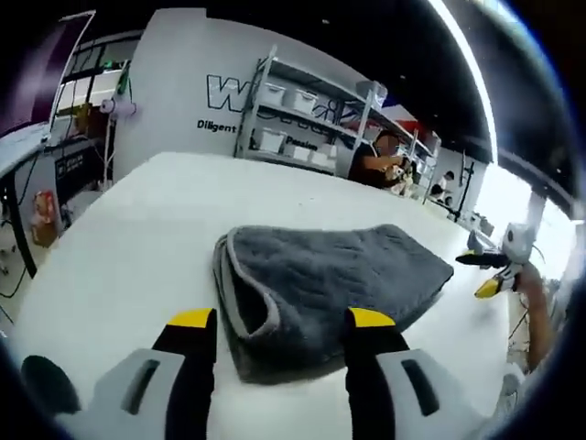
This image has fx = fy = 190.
the spot at <413, 212> observed depth (centimetres) = 91.6
range to the spot at <285, 231> (centimetres) = 23.4
viewer distance to the spot at <144, 328> (centimetres) = 10.3
est. distance the spot at <341, 313> to the spot at <348, 86> (centimetres) = 358.5
the spot at <348, 86> distance to camera (centimetres) = 260.5
camera-to-spot at <173, 133> distance (centimetres) = 194.5
spatial distance the spot at <285, 231> to the spot at <144, 328> (centimetres) = 18.5
